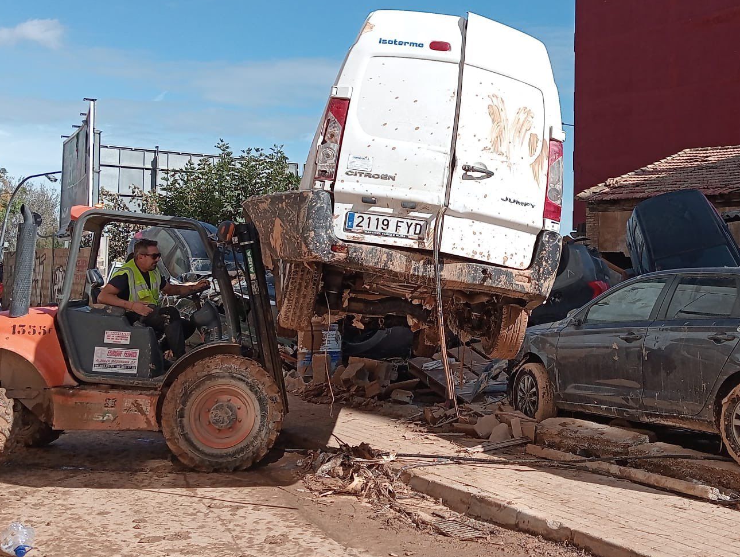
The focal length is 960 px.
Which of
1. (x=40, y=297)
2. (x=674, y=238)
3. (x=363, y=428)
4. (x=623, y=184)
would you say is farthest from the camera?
(x=623, y=184)

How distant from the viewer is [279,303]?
6.77 m

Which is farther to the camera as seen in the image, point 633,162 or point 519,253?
point 633,162

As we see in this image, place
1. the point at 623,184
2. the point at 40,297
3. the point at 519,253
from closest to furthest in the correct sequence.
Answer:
the point at 519,253
the point at 40,297
the point at 623,184

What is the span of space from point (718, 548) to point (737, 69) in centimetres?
2617

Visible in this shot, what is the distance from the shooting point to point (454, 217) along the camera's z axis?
6.48 metres

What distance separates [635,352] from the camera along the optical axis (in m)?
7.99

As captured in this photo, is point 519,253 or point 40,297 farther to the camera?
point 40,297

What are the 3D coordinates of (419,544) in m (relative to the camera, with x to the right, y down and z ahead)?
(0.31, 1.64, 6.01)

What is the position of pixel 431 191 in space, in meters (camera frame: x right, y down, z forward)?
(0.41, -0.59, 6.42)

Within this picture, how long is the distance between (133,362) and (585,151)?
28309mm

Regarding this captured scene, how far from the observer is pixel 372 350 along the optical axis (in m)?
13.1

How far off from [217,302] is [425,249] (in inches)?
86.3

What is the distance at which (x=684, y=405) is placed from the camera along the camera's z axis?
745cm

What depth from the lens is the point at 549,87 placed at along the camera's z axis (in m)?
6.92

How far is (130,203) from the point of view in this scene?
29.8 metres

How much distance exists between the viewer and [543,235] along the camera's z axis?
22.5 feet

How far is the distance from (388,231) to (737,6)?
26.2 m

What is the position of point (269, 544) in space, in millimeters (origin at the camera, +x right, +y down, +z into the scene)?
(-592, 1578, 5900)

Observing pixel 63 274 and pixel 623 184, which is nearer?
pixel 63 274

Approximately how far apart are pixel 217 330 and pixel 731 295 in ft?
13.4

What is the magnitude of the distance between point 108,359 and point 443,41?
3.56 m

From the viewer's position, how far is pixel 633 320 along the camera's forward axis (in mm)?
8273
